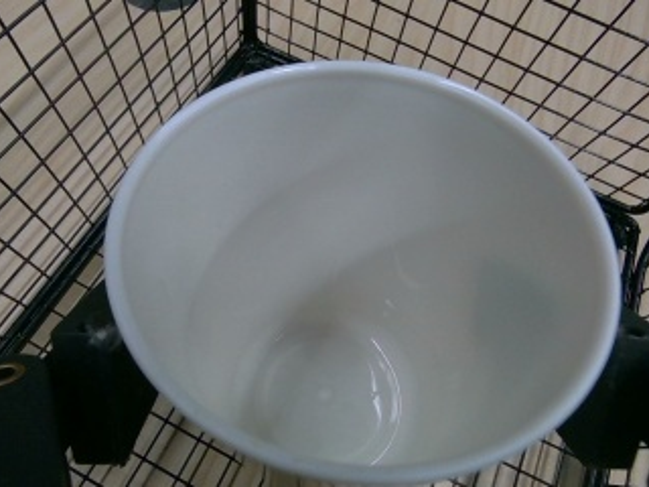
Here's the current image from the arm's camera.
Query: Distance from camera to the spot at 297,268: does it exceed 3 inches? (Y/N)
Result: Y
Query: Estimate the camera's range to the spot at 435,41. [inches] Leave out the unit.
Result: 9.8
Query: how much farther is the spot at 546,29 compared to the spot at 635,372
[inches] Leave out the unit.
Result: 7.8
